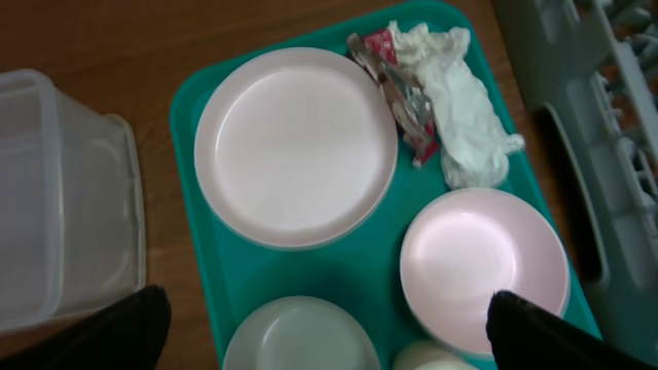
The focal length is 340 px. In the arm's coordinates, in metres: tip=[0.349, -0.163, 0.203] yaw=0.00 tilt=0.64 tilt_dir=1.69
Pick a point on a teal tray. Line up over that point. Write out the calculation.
Teal tray: pixel (345, 272)
Where the gripper would land: (349, 265)
Gap right in the picture ≈ -0.003 m
Gap up in the picture ≈ -0.006 m
Picture right, in the arm's axes = (cos(yaw), sin(yaw)) = (cos(0.00), sin(0.00)) = (1.000, 0.000)
Picture up, in the arm's axes = (-sin(yaw), cos(yaw)) = (0.000, 1.000)
Move = gap right * picture right + gap up * picture up = -0.003 * (1.000, 0.000) + (-0.006) * (0.000, 1.000) = (-0.003, -0.006) m
Target = tip + move = (0.349, -0.163) + (-0.003, -0.006) = (0.346, -0.169) m
Length of the move = sqrt((-0.003)^2 + (-0.006)^2) = 0.007 m
Lined up before moving (within 0.02 m)? 0.007 < 0.02, so yes
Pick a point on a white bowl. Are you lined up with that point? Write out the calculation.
White bowl: pixel (298, 334)
Where the gripper would land: (349, 265)
Gap right in the picture ≈ -0.044 m
Gap up in the picture ≈ -0.059 m
Picture right, in the arm's axes = (cos(yaw), sin(yaw)) = (cos(0.00), sin(0.00)) = (1.000, 0.000)
Picture up, in the arm's axes = (-sin(yaw), cos(yaw)) = (0.000, 1.000)
Move = gap right * picture right + gap up * picture up = -0.044 * (1.000, 0.000) + (-0.059) * (0.000, 1.000) = (-0.044, -0.059) m
Target = tip + move = (0.349, -0.163) + (-0.044, -0.059) = (0.305, -0.222) m
Length of the move = sqrt((-0.044)^2 + (-0.059)^2) = 0.074 m
Lined up (within 0.02 m)? 0.074 >= 0.02, so no
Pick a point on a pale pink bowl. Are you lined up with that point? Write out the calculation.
Pale pink bowl: pixel (483, 248)
Where the gripper would land: (349, 265)
Gap right in the picture ≈ 0.116 m
Gap up in the picture ≈ 0.016 m
Picture right, in the arm's axes = (cos(yaw), sin(yaw)) = (cos(0.00), sin(0.00)) = (1.000, 0.000)
Picture up, in the arm's axes = (-sin(yaw), cos(yaw)) = (0.000, 1.000)
Move = gap right * picture right + gap up * picture up = 0.116 * (1.000, 0.000) + 0.016 * (0.000, 1.000) = (0.116, 0.016) m
Target = tip + move = (0.349, -0.163) + (0.116, 0.016) = (0.465, -0.147) m
Length of the move = sqrt(0.116^2 + 0.016^2) = 0.117 m
Lined up (within 0.02 m)? 0.117 >= 0.02, so no
